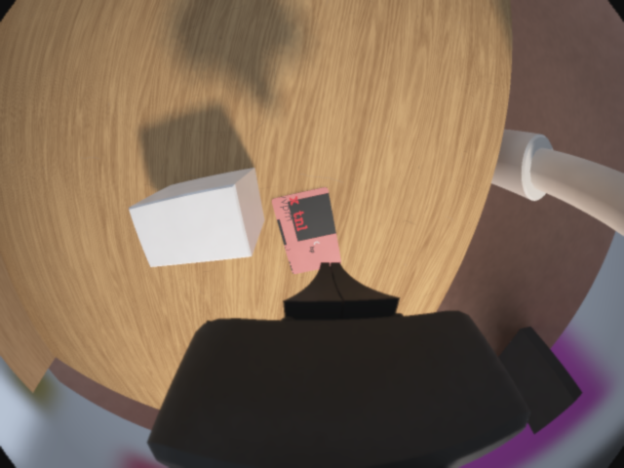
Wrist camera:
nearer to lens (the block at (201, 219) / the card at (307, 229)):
the block
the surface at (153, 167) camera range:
19 cm
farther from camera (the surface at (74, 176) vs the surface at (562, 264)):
the surface at (562, 264)
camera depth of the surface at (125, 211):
21 cm
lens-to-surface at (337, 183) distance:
21 cm
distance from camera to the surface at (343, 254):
25 cm
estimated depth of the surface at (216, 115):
18 cm
